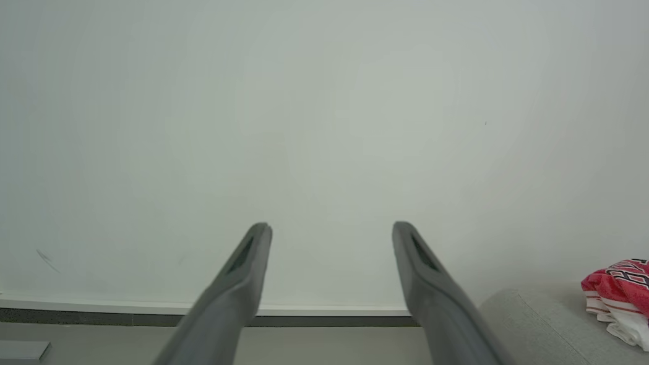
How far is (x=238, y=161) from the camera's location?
1.942ft

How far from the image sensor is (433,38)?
583 mm

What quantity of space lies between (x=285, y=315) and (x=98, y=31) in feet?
2.24

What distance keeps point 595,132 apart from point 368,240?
2.051 ft

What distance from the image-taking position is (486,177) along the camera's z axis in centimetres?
72.0

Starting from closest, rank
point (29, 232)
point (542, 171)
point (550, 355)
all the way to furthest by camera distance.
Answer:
point (550, 355), point (29, 232), point (542, 171)

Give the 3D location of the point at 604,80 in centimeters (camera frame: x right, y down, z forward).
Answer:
(64.7, -23.8, 68.5)

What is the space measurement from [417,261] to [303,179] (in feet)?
1.81

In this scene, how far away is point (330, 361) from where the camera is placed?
2.270 ft

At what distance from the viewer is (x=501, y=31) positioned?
1.981 feet

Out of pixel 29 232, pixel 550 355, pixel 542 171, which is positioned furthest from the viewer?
pixel 542 171

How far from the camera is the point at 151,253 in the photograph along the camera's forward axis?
621 mm

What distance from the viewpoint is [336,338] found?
0.77m

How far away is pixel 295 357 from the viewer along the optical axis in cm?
68.7

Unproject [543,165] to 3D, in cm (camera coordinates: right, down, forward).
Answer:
(54.4, -4.2, 74.0)

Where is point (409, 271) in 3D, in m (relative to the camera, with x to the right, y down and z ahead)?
(0.024, 0.025, 0.083)

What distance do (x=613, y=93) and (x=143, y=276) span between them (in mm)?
1163

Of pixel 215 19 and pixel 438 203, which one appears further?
pixel 438 203

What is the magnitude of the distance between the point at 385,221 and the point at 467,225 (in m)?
0.23

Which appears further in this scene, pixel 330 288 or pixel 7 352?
pixel 330 288

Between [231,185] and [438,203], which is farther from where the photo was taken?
[438,203]

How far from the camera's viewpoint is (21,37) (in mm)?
456

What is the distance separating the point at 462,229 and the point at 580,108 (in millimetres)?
389
